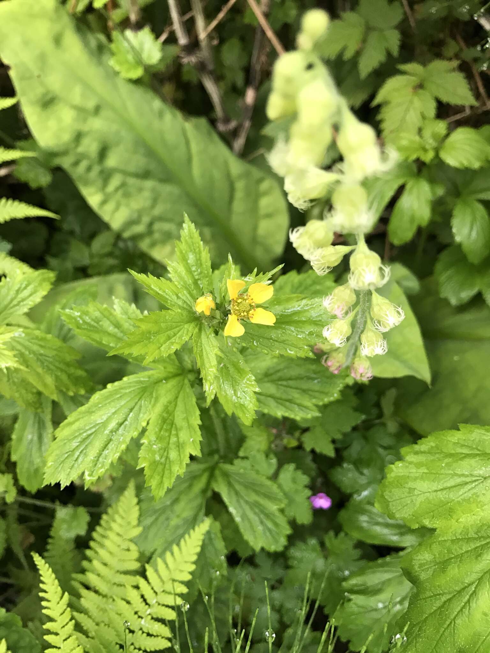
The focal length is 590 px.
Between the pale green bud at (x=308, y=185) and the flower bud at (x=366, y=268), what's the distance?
Best guess: 2.2 cm.
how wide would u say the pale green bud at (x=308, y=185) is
About 0.7 cm across.
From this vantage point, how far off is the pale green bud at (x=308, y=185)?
Estimated at 12.2 cm.
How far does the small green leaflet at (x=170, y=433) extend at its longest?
I'd put the small green leaflet at (x=170, y=433) at 3.3 cm.
